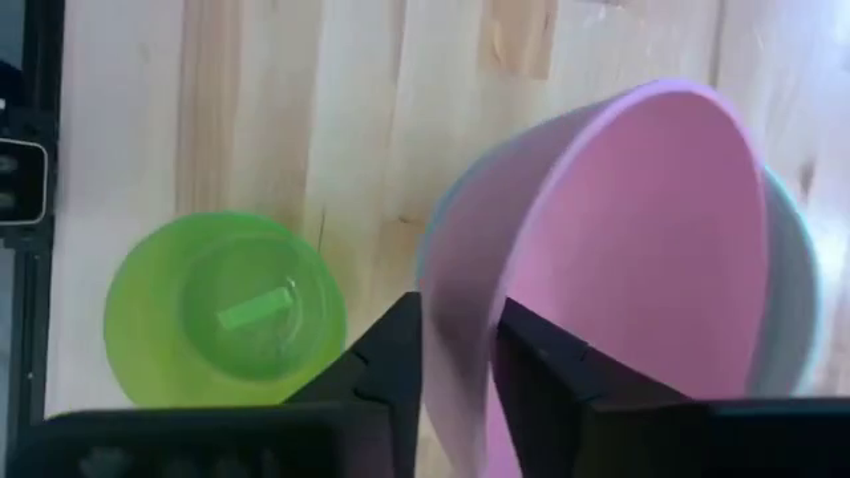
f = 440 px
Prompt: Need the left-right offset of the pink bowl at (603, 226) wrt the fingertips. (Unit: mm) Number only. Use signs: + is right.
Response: +58

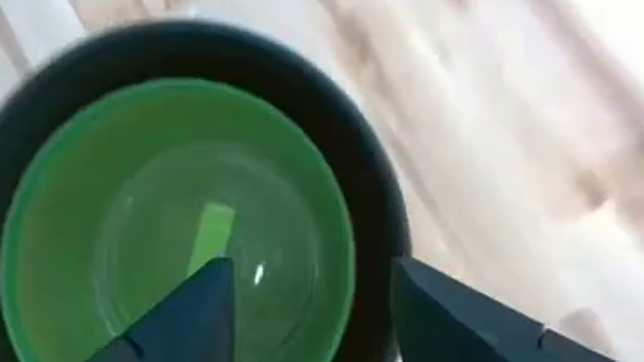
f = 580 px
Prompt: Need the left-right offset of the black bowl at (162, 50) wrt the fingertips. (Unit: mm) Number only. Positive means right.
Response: -46

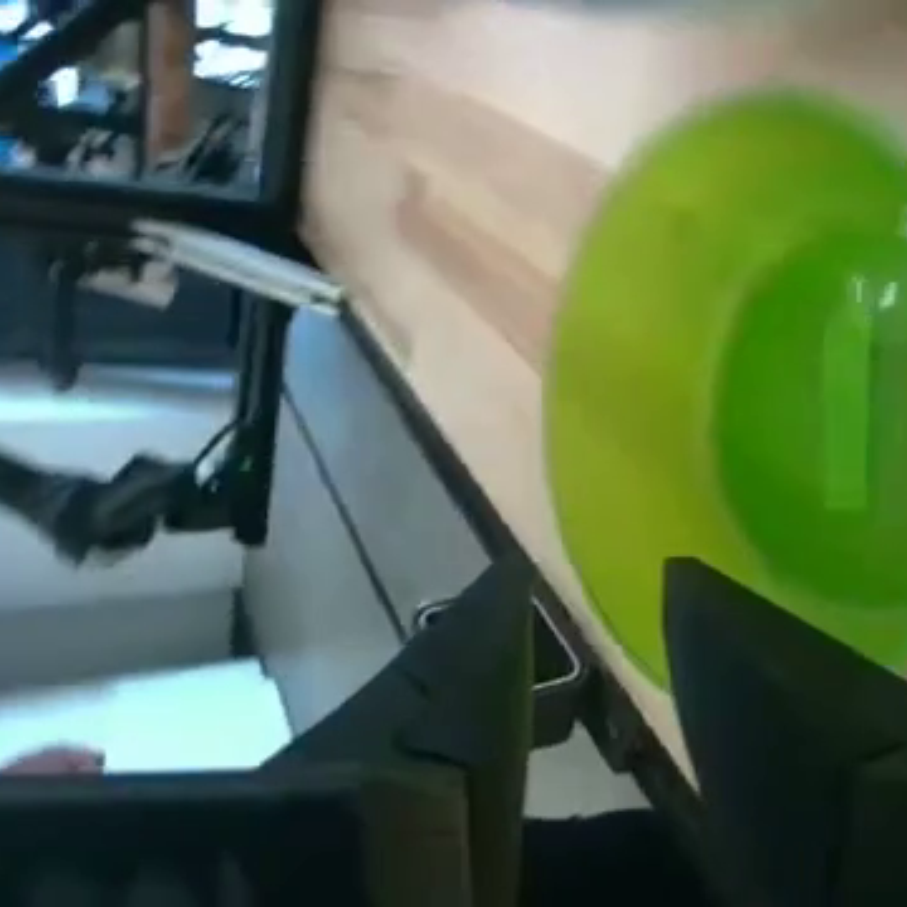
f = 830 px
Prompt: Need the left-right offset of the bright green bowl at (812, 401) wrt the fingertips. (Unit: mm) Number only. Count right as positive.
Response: +53

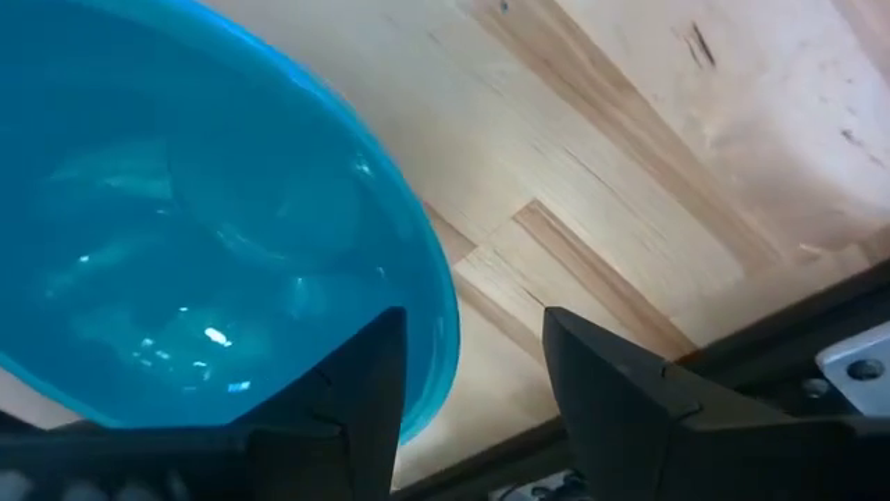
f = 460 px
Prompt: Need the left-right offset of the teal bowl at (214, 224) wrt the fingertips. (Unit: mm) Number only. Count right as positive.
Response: -89

